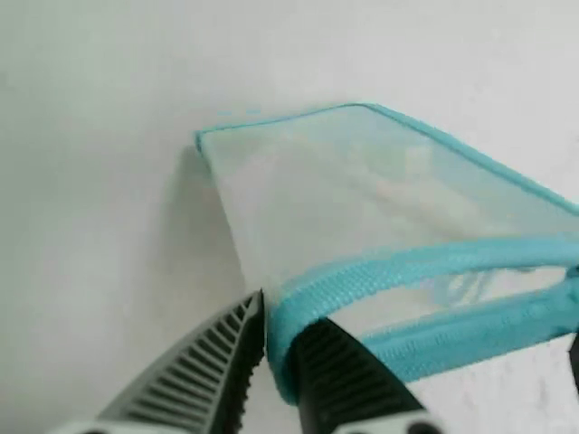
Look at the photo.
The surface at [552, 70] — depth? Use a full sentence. The surface at [552, 70] sits 27.5 cm from the camera.
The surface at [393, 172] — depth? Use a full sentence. The surface at [393, 172] sits 19.5 cm from the camera.
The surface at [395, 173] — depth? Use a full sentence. The surface at [395, 173] sits 19.6 cm from the camera.
